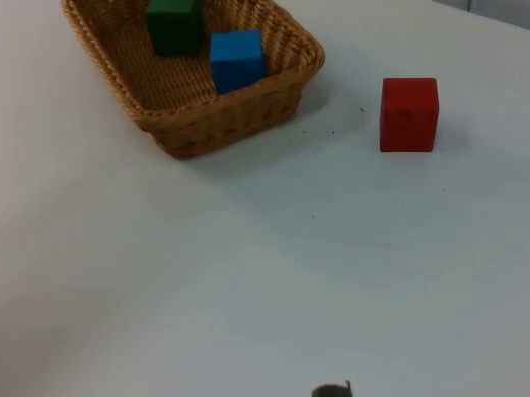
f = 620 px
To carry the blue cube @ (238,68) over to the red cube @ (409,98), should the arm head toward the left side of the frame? No.
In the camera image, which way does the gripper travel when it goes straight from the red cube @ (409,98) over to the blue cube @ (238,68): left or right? Left.
